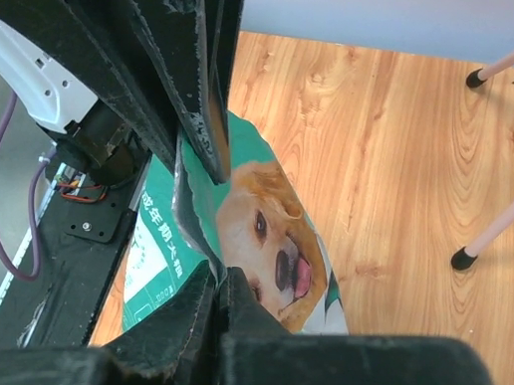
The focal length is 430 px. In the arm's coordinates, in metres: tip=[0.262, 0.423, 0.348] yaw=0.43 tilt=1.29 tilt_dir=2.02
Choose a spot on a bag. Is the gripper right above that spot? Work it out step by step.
Bag: pixel (243, 202)
Where the gripper would land: (220, 274)
Error right in the picture ≈ 0.007 m
Error up in the picture ≈ 0.035 m
Picture right, in the arm's axes = (cos(yaw), sin(yaw)) = (cos(0.43), sin(0.43)) = (0.909, 0.417)
Picture up, in the arm's axes = (-sin(yaw), cos(yaw)) = (-0.417, 0.909)
Move = error right × picture right + error up × picture up = 0.007 × (0.909, 0.417) + 0.035 × (-0.417, 0.909) = (-0.008, 0.035) m
New position = tip + move = (0.262, 0.423) + (-0.008, 0.035) = (0.254, 0.458) m
Length of the move = √((-0.008)² + 0.035²) = 0.036 m
Lined up (within 0.02 m)? 0.036 ≥ 0.02, so no
